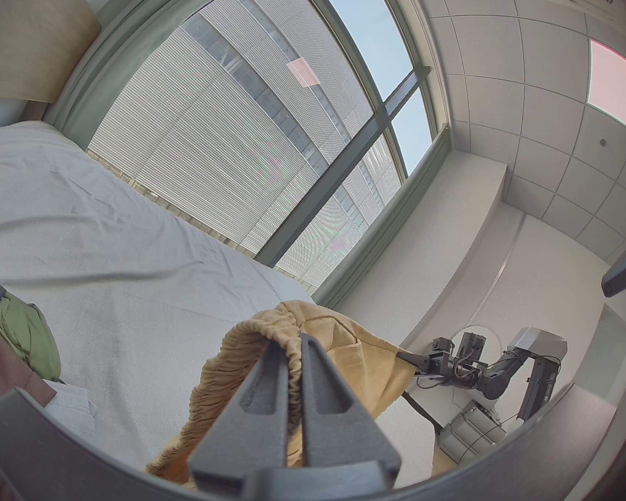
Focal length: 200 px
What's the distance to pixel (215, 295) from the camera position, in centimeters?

The distance from the camera to pixel (215, 295) is 60.4 cm.

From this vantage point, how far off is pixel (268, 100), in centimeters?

Pixel (268, 100) has a depth from the camera of 98.6 cm.

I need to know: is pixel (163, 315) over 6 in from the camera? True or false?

true

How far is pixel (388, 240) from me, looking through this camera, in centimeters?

From where the picture was taken, pixel (388, 240) is about 214.6 cm away.

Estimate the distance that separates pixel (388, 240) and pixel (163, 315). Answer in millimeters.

Taking depth into account, pixel (388, 240) and pixel (163, 315) are 2140 mm apart.

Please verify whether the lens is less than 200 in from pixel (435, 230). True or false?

true

